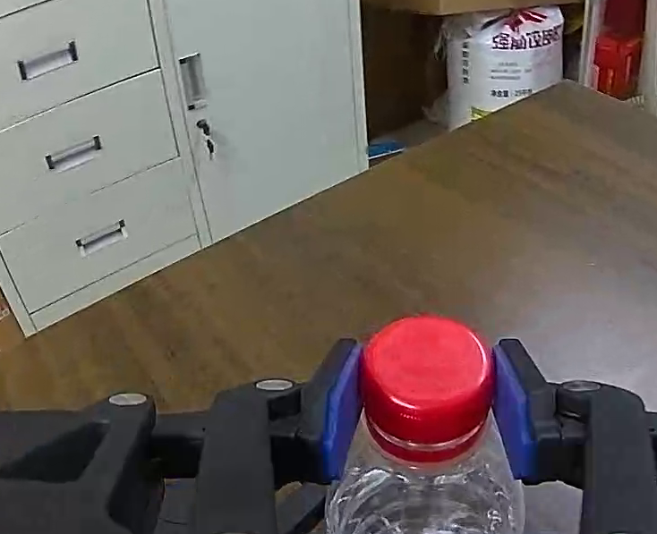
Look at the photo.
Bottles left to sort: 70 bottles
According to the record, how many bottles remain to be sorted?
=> 70 bottles
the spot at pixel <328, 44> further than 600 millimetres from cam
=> Yes.
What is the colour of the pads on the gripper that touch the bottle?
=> Blue
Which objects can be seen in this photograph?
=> The photograph shows a capped clear bottle held by a gripper, a brown tabletop, a cabinet with drawers and a door, and a white printed sack.
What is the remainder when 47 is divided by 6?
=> Five
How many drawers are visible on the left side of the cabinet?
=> Three drawers
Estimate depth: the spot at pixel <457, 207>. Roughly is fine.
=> 475 millimetres.
